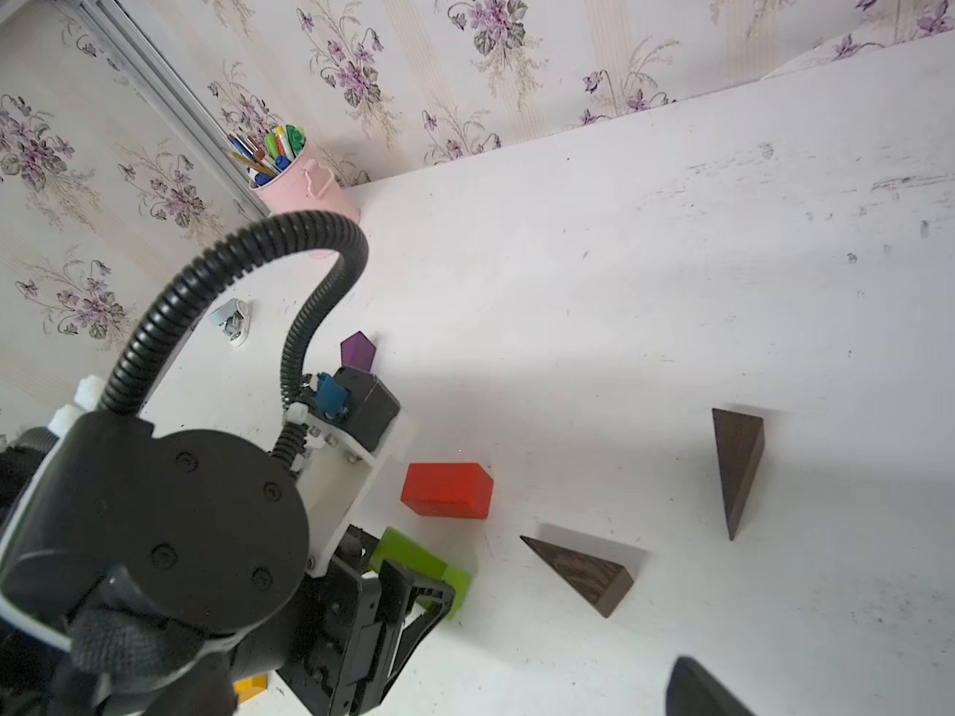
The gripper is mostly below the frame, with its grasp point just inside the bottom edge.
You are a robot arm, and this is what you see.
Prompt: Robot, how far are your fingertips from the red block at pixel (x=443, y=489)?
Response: Around 25.2 cm, I'd say.

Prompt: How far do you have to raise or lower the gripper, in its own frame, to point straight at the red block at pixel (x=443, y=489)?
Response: The gripper should go 11.6 cm down.

